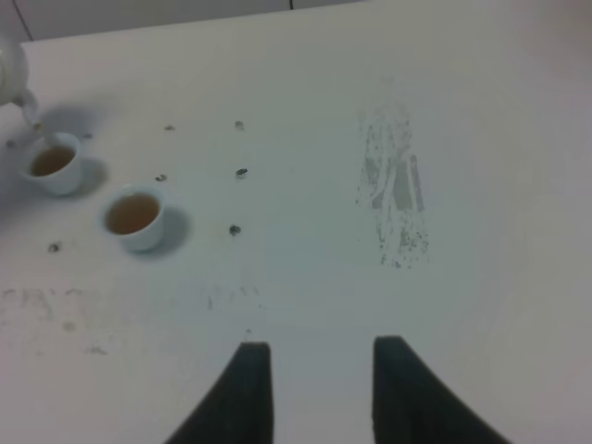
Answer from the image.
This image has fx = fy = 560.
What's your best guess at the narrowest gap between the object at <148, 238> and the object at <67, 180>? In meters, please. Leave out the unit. 0.074
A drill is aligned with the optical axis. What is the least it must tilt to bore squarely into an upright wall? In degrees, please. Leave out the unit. 50
